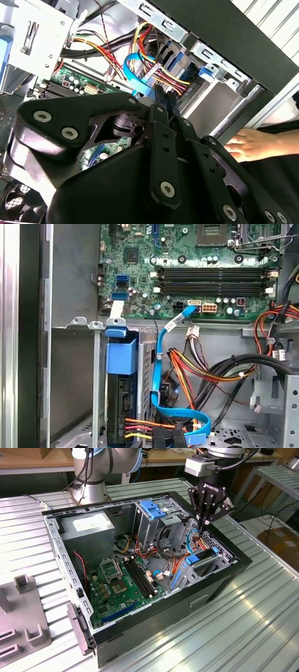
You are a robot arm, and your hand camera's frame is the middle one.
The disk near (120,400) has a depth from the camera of 213 millimeters.
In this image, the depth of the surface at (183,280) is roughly 334 millimeters.
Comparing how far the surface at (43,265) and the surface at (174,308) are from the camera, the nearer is the surface at (43,265).
